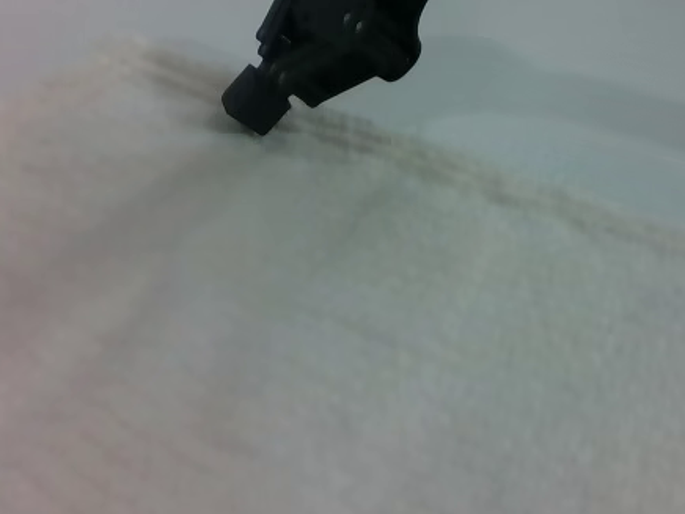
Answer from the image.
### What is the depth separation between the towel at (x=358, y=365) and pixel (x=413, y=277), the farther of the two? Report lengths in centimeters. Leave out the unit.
4.2

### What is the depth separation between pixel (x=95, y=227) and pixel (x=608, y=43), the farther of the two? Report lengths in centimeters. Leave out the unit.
25.2

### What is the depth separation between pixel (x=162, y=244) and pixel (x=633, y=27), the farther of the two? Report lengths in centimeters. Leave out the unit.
29.0

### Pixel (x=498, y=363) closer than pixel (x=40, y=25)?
Yes

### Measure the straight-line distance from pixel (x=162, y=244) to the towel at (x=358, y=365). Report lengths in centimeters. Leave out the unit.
8.0

